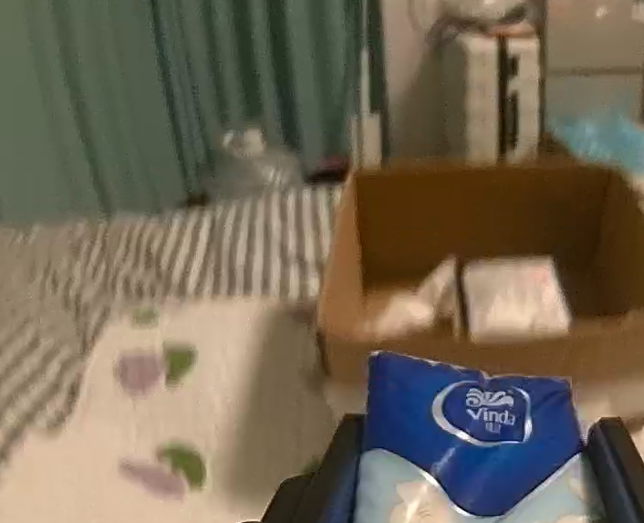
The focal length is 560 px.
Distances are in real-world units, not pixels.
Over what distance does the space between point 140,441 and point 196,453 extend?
4.6cm

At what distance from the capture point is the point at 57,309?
53.1 centimetres

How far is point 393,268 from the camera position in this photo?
0.484m

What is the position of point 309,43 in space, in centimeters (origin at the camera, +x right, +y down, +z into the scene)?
(-8.7, -87.8, 218.6)

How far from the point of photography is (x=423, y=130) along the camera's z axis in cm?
226.4

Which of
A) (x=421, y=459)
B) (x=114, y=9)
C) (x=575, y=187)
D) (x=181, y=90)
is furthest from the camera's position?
(x=181, y=90)

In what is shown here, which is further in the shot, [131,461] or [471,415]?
[131,461]

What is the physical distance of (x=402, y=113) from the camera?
88.43 inches

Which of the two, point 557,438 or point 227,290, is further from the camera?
point 227,290

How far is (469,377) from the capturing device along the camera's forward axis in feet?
0.369

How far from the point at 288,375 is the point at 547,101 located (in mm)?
1690

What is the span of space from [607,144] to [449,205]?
1331mm

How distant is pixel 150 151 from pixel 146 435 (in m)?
1.824

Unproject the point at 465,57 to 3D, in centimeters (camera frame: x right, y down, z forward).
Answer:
(44.8, -68.6, 175.0)

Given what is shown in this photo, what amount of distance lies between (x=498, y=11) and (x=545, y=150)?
0.516 m

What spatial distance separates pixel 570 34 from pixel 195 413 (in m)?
1.799

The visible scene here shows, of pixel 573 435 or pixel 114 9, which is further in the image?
pixel 114 9

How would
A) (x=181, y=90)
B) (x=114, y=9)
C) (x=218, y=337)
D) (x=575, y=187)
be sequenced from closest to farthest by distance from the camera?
(x=575, y=187) → (x=218, y=337) → (x=114, y=9) → (x=181, y=90)

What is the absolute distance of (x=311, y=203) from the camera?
2.100ft

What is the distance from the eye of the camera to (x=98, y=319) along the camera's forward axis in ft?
1.647

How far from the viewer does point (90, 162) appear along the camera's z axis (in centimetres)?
160.9

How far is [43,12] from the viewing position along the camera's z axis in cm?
130.3

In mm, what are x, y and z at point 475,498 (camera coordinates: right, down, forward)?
(25, 41, 89)
